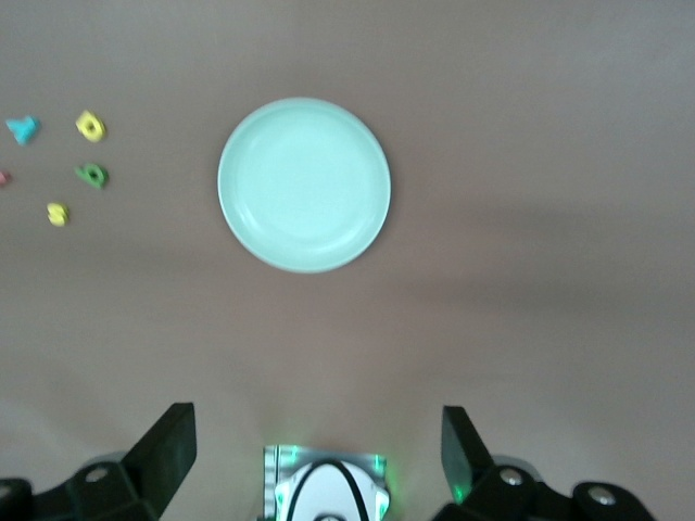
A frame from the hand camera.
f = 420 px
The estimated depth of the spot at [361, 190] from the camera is 497 mm.
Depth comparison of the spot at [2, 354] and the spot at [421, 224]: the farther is the spot at [2, 354].
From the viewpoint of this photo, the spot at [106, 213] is 529 mm away.
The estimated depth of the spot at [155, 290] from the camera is 568 mm.
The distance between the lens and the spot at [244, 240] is 515 mm.
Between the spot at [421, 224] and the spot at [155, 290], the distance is 365 mm.
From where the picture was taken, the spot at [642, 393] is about 590 mm away.
